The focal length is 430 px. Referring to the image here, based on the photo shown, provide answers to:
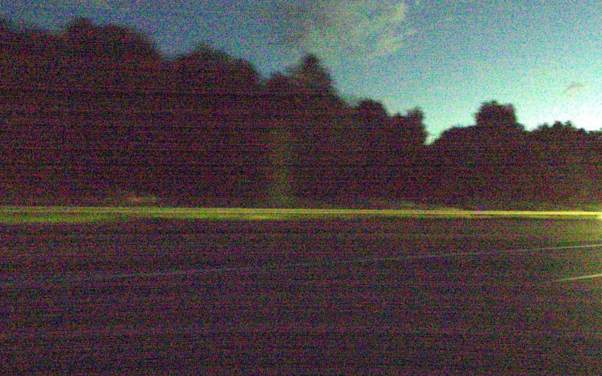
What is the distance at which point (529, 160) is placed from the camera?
76995 mm

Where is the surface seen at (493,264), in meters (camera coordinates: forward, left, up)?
(10.22, -4.68, -1.78)

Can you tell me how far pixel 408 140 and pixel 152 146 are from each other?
1700 inches

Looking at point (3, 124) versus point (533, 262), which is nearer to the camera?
point (533, 262)

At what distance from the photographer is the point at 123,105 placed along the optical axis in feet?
167

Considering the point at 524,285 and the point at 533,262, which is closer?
the point at 524,285

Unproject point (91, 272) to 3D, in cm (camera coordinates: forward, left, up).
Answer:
(823, 398, -156)

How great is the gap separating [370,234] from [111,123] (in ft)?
138

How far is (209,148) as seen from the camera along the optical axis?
51852 mm

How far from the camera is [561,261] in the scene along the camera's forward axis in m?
10.9

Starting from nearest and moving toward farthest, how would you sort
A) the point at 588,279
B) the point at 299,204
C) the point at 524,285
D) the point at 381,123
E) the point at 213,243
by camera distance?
the point at 524,285 → the point at 588,279 → the point at 213,243 → the point at 299,204 → the point at 381,123

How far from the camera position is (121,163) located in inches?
1908

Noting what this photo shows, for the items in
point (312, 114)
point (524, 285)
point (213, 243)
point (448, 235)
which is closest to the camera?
point (524, 285)

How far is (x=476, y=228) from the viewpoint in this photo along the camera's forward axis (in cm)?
1453

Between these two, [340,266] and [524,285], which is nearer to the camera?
[524,285]

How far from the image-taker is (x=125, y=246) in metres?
9.11

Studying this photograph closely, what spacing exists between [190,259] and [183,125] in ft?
146

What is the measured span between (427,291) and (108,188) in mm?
50640

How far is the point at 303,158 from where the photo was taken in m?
56.0

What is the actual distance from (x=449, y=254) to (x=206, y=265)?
6.79 m

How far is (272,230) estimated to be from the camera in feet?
35.5

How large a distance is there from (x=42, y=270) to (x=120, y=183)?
179ft

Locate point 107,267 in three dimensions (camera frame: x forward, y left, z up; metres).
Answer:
(8.73, 3.91, -1.56)
